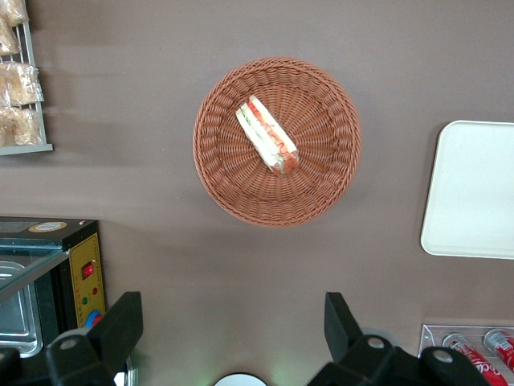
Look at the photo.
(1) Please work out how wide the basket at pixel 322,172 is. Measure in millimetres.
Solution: 291
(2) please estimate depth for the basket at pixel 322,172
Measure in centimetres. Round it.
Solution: 60
